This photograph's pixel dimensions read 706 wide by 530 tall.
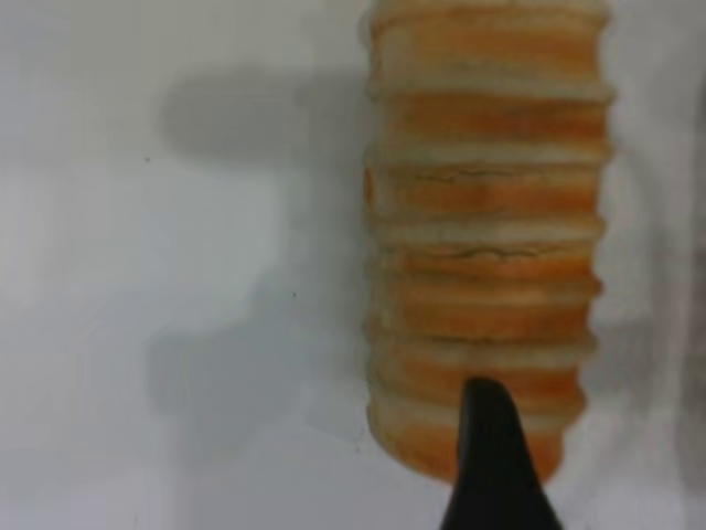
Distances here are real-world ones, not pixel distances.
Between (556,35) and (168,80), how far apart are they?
0.345 feet

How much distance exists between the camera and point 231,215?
19.8 cm

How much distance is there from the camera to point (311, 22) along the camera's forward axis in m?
0.194

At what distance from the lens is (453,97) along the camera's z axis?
161 mm

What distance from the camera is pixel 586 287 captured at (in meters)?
0.173

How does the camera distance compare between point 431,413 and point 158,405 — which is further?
point 158,405

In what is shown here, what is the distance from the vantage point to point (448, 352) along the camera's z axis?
0.166 meters

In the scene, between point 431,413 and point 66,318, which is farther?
point 66,318

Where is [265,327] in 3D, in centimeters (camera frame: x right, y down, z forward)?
(-2.9, 1.6, 20.2)

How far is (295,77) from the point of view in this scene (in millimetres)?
195

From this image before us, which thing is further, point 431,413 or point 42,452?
point 42,452

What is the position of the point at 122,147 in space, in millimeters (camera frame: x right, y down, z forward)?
(-67, -36, 193)

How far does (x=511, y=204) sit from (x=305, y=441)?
97mm

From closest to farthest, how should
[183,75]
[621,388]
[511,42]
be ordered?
1. [511,42]
2. [183,75]
3. [621,388]

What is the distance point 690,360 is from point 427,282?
0.102m

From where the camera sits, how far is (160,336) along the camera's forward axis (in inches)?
7.87

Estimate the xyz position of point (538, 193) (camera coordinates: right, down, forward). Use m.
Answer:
(0.043, -0.019, 0.164)

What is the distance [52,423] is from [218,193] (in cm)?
8.3

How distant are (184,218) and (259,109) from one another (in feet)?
0.125

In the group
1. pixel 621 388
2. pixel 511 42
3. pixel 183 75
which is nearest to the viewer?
pixel 511 42

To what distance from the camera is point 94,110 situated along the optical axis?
0.628 feet

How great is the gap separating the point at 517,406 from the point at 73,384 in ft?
0.416

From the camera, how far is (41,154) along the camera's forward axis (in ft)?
0.629
